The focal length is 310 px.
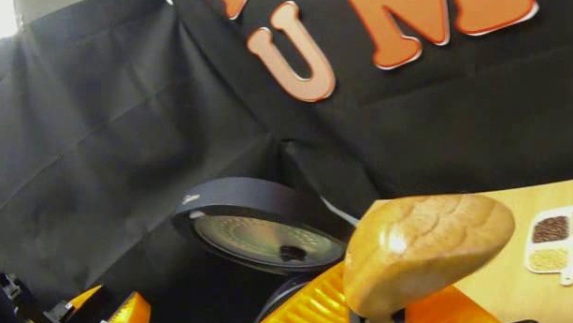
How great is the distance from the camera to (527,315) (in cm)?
26.6

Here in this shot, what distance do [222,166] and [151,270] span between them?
56.1cm

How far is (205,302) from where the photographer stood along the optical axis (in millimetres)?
980

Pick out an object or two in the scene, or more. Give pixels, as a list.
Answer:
- cooker lid (258,238)

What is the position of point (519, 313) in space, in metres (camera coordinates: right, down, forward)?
(0.300, 0.271, 0.282)

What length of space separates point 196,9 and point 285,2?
0.528m

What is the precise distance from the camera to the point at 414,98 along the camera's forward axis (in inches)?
23.53

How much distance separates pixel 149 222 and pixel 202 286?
317 mm

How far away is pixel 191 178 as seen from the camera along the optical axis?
1142 millimetres

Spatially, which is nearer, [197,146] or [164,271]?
[164,271]

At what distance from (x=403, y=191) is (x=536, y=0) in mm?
681

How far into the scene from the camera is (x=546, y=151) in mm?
438

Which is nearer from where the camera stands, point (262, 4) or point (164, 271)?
point (262, 4)

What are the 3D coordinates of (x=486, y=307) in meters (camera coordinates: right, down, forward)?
(0.277, 0.274, 0.335)

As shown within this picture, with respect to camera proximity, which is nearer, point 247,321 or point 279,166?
point 247,321

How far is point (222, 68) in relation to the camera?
111.0 cm

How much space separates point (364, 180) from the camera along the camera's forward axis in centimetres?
97.8

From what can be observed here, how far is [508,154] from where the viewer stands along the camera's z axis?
1.680 feet
